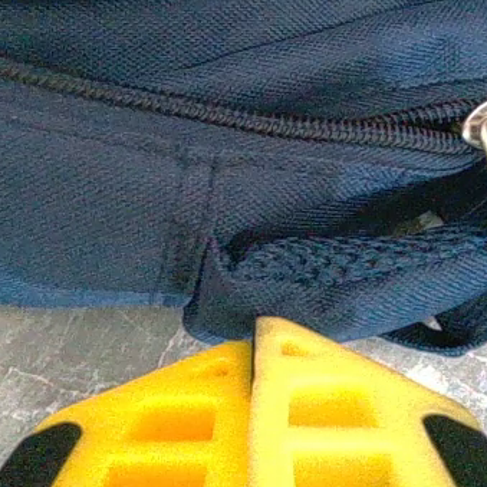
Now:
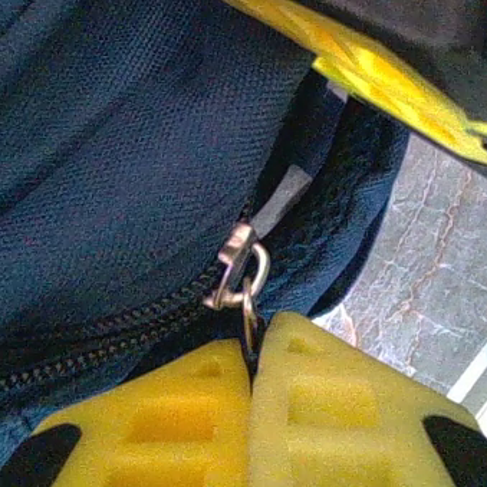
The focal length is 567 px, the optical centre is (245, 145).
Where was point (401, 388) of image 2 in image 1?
on the gripper
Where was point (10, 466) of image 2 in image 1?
on the gripper
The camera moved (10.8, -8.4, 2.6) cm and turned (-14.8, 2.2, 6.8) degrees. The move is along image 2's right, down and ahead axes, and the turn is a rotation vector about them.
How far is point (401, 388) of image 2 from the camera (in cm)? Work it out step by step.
Same point in image 1: it moves with the camera, so can't triangulate
Estimated depth ≈ 7.0 cm
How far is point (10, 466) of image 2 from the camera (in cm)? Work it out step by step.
Same point in image 1: it moves with the camera, so can't triangulate
Estimated depth ≈ 5.7 cm
